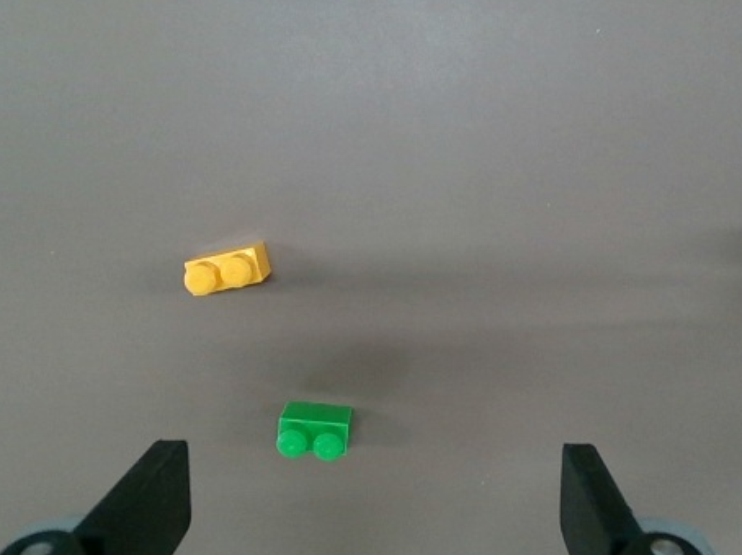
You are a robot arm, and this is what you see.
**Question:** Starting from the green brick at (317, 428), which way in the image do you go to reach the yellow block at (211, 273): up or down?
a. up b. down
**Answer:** a. up

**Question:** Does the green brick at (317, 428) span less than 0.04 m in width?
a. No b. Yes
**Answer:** a. No

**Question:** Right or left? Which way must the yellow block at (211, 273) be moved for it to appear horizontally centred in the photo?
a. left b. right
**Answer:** b. right

